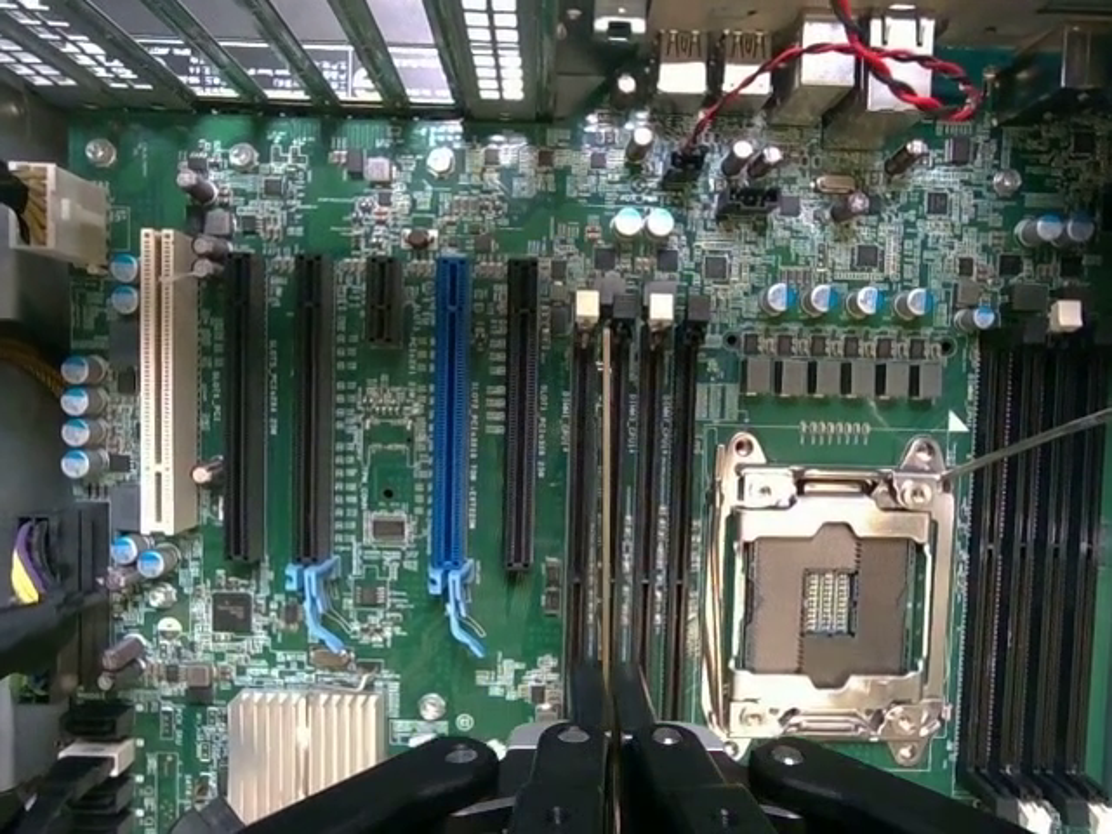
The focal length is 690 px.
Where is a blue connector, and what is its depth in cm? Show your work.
Position in the image: (449, 565)
Edges: (443, 258), (457, 640)
Apparent size = √((457 - 443)² + (640 - 258)²) = 382 px
Actual size ≈ 10.9 cm
Distance from the camera = focal length × actual size / apparent size = 690 × 10.9 / 382 = 19.7 cm
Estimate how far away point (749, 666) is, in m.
0.210
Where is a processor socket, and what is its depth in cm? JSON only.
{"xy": [831, 560], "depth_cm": 20.9}
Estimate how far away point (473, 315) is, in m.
0.207
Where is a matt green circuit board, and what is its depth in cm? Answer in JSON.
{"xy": [539, 191], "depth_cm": 20.5}
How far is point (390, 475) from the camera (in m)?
0.208
